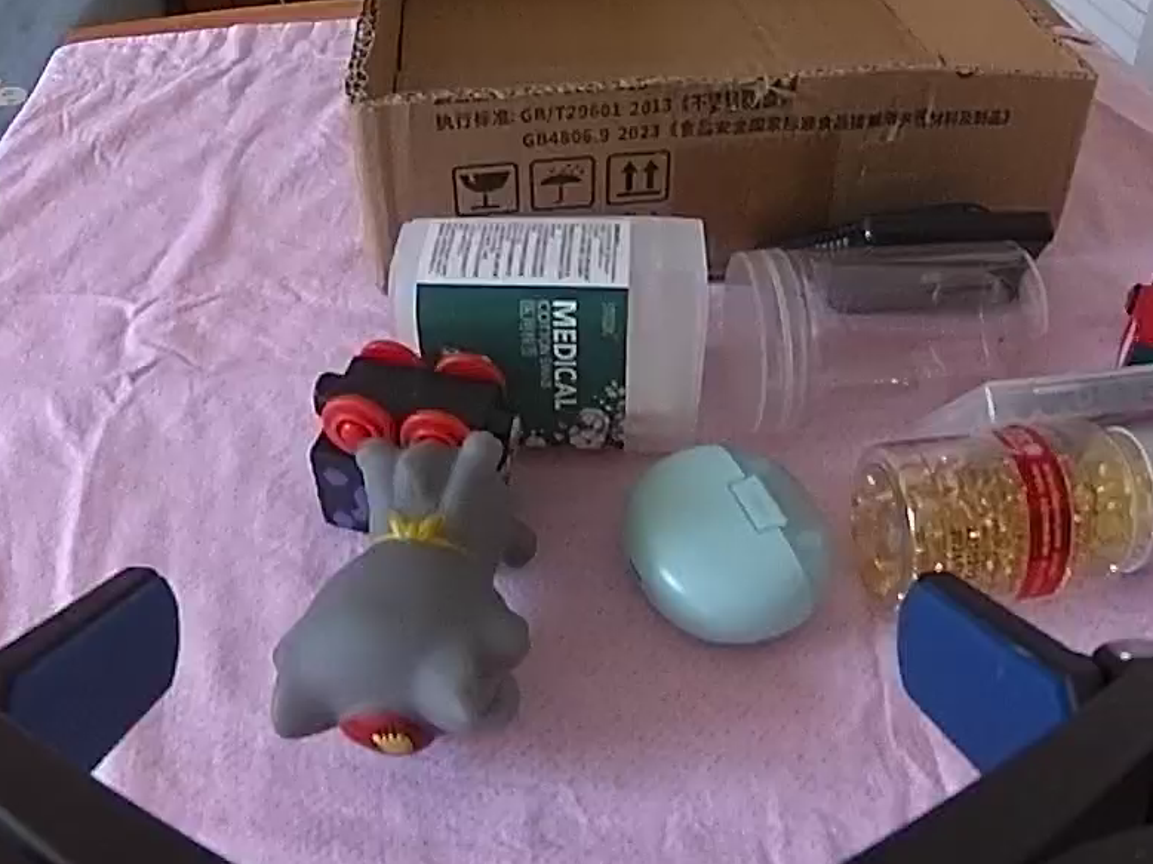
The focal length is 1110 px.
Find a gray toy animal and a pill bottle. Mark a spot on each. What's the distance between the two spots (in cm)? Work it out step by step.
Gray toy animal: at (408, 643), depth: about 22.6 cm
Pill bottle: at (590, 316), depth: about 28.5 cm
Offset in the image plane: about 8.0 cm
Depth offset = 28.5 - 22.6 = 5.9 cm
Straight-line distance = sqrt(offset in the image plane^2 + depth offset^2) = sqrt(8.0^2 + 5.9^2) = 9.9 cm
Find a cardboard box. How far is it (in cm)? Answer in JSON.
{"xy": [597, 88], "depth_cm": 33.0}
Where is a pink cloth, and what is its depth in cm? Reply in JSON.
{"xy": [145, 289], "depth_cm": 38.2}
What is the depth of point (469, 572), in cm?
24.5
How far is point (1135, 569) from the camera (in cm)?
26.0
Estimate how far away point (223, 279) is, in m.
0.386
